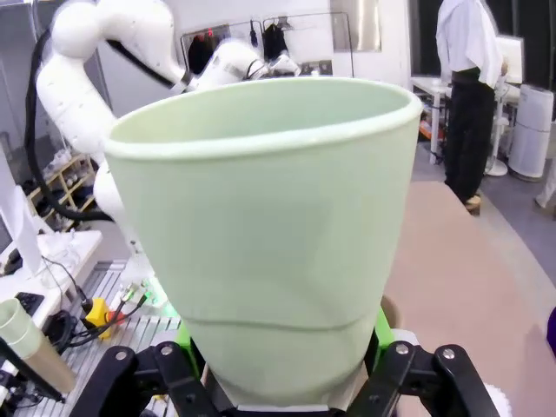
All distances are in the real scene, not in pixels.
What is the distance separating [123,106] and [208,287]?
4.39m

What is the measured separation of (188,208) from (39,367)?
2.323 feet

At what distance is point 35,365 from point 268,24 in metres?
3.66

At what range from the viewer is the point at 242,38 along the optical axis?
3.22 meters

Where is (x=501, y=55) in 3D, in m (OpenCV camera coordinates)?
(1.317, -0.975, 1.385)

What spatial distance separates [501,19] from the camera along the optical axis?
278.9cm

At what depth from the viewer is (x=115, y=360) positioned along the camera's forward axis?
88mm

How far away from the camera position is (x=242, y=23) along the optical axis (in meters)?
3.11

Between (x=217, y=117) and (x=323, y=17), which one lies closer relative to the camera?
(x=217, y=117)

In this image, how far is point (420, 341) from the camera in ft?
1.38

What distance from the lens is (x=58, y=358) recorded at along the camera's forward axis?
0.52 metres

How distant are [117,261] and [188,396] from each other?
1.00 metres

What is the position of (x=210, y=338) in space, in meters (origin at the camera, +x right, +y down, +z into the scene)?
(-0.021, 0.035, 0.084)

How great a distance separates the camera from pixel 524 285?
1.36 metres

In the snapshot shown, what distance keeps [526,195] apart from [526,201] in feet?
0.42

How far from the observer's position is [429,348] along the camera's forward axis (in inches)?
16.05

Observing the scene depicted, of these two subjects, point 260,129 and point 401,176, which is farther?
point 260,129

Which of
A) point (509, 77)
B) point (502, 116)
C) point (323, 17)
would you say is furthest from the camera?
point (323, 17)

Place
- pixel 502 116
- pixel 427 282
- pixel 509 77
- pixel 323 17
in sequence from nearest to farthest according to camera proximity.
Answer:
pixel 427 282 < pixel 509 77 < pixel 502 116 < pixel 323 17

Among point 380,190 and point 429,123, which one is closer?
point 380,190

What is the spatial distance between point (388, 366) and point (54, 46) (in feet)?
2.19

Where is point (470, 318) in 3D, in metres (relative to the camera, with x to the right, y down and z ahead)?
(0.306, 0.165, 0.433)

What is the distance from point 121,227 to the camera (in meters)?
0.63
